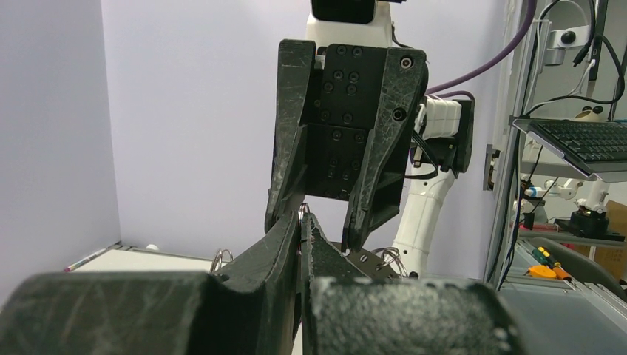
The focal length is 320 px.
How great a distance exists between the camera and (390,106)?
0.182 m

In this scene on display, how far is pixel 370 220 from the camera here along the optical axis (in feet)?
0.581

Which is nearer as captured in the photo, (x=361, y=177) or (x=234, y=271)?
(x=234, y=271)

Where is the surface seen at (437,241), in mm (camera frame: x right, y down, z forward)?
(321, 153, 814)

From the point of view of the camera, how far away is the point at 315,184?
0.723 feet

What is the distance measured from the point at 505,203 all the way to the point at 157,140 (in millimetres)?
905

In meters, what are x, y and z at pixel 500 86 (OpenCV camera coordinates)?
(0.431, -0.218, 0.725)

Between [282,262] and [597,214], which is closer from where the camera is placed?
[282,262]

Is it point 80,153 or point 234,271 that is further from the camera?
point 80,153

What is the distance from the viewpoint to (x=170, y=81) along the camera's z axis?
2.779 feet

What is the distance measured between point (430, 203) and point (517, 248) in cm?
74.2

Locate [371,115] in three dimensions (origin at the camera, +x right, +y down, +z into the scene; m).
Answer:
(0.037, -0.042, 0.200)

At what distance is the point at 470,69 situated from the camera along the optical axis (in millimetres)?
733

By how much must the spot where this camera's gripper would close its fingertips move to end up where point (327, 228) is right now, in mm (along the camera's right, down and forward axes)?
(49, 109, 706)

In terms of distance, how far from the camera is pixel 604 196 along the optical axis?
3.864ft

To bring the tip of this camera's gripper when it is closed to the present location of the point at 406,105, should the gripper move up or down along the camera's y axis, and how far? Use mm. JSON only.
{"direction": "up", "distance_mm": 60}

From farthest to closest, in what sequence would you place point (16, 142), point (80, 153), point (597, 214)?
point (597, 214)
point (80, 153)
point (16, 142)

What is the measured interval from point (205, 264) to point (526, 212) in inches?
45.60

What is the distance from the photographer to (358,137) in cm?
20.5

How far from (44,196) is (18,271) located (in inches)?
6.64

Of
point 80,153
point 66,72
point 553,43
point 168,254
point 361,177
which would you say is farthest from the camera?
point 168,254

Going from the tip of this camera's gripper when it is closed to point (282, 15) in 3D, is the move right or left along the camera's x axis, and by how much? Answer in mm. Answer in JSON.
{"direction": "left", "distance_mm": 66}

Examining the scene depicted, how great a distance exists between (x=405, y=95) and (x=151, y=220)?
94.1 cm

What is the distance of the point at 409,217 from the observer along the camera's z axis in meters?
0.527

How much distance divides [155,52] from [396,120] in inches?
33.78

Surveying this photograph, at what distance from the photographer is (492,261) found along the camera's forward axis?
29.81 inches

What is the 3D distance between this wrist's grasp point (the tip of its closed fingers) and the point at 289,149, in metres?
0.041
